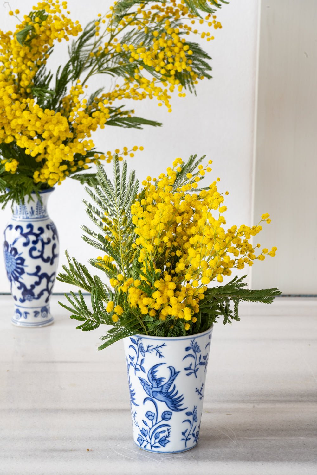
I'd like to know how much farther the vase foot seen at column 32, row 323 is than the mimosa bouquet in cup seen at column 162, row 289 from where the camera is. (Unit: mm) Roughly is fine. Answer in JSON.
Answer: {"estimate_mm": 372}
Determine whether the blue and white porcelain vase seen at column 32, row 261 or the spot at column 132, row 328 is closer to the camera. Answer in JSON.
Answer: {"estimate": "spot at column 132, row 328"}
At what distance from the camera does the spot at column 124, row 59 appear, in mm? Roughly is fine. Answer in JSON.
Answer: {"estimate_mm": 983}
the spot at column 41, row 210 further from lens than the spot at column 305, row 55
Answer in JSON.
Answer: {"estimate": false}
